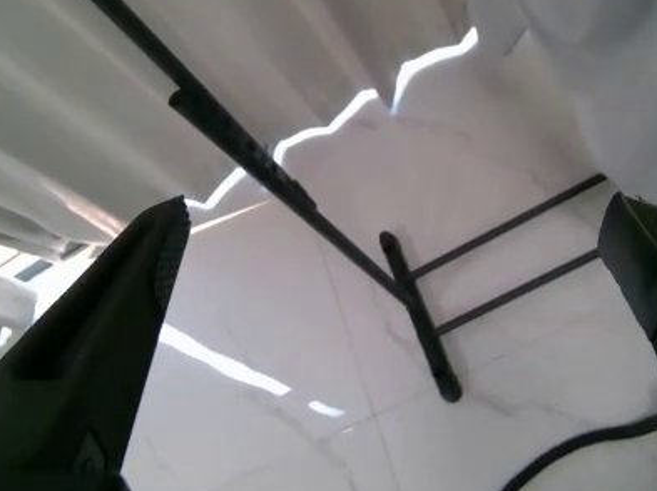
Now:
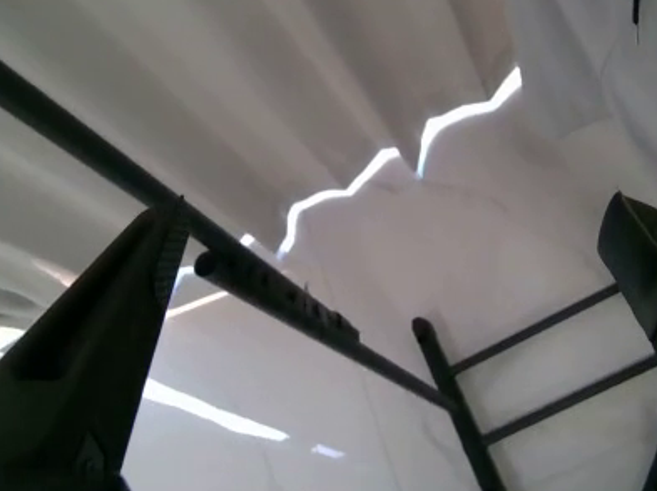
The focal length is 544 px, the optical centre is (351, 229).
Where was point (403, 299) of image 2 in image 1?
[373, 217]
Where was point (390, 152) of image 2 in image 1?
[369, 94]
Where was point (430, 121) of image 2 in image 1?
[405, 64]
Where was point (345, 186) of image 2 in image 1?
[327, 123]
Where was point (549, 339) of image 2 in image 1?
[498, 246]
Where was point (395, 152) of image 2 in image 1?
[373, 94]
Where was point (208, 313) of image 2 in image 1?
[199, 239]
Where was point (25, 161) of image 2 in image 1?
[36, 80]
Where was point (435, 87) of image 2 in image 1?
[407, 30]
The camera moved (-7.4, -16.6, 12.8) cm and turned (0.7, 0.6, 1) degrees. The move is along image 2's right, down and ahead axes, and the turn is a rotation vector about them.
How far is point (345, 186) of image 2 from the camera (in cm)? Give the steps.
Same point in image 1: (327, 123)
Lens distortion: small
Without the rotation = (327, 123) rotated by (-0.7, -0.6, -1) degrees = (320, 130)
Disparity in y = 130 − 186 = -56 px
Pixels from centre = 130 − 229 = -99 px
Depth = (focal length × move down − pixels from centre × move ahead) ÷ disparity = (544 × (-16.6) − (-99) × 12.8) ÷ (-56) = (-9030.4 − (-1267.2)) ÷ (-56) = -7763.2 ÷ (-56) = 138.6 cm
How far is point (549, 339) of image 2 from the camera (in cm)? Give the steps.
Same point in image 1: (498, 246)
Lens distortion: small
Without the rotation = (498, 246) rotated by (-0.7, -0.6, -1) degrees = (492, 250)
Disparity in y = 250 − 339 = -89 px
Pixels from centre = 250 − 229 = 21 px
Depth = (focal length × move down − pixels from centre × move ahead) ÷ disparity = (544 × (-16.6) − 21 × 12.8) ÷ (-89) = (-9030.4 − 268.8) ÷ (-89) = -9299.2 ÷ (-89) = 104.5 cm
